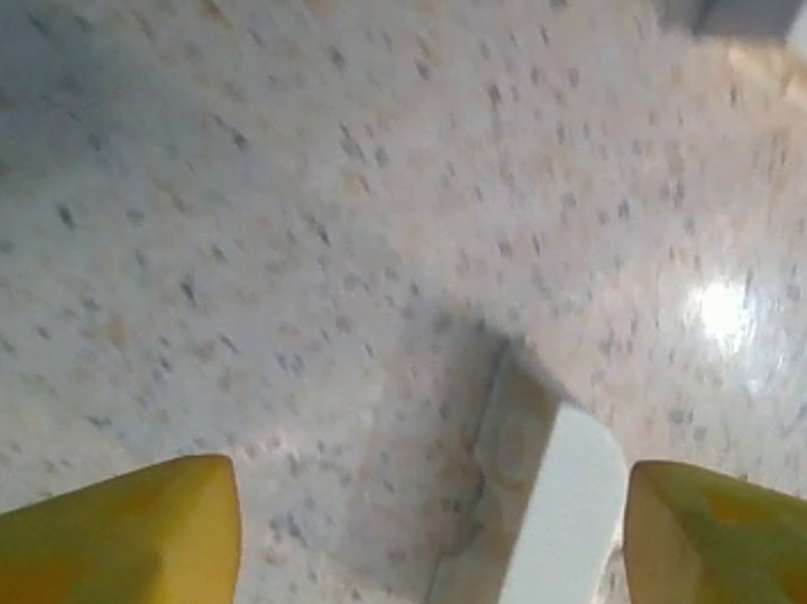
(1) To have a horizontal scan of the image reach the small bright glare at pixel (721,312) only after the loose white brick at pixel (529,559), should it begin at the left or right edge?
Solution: Left
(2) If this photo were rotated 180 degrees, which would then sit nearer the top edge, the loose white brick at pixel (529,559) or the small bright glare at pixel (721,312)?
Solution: The loose white brick
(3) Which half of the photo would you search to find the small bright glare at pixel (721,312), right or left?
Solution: Right
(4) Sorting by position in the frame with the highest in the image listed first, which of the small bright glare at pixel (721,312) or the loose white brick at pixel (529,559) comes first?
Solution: The small bright glare
